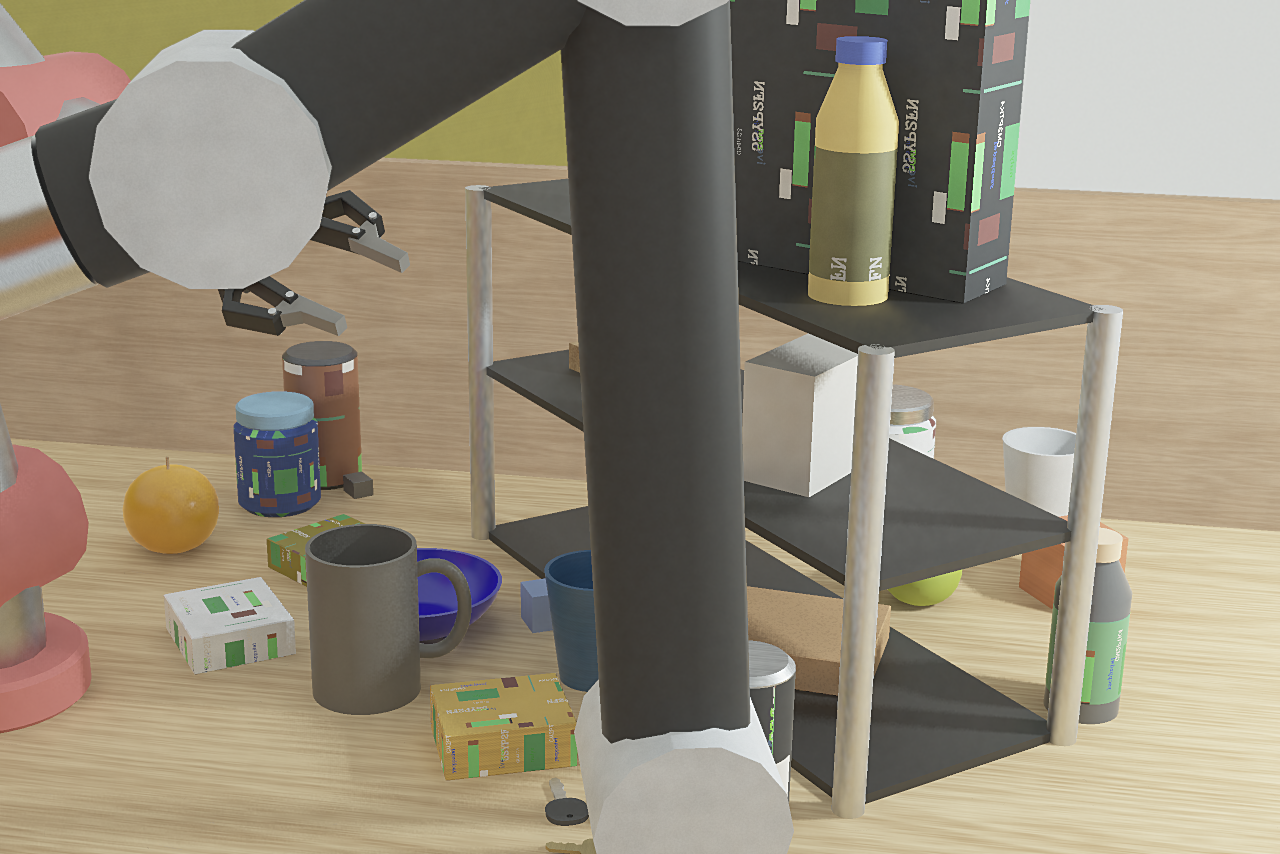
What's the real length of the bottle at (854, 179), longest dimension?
Approx. 161 millimeters
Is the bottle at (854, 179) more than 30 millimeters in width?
Yes
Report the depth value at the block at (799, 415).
Approx. 1164 millimeters
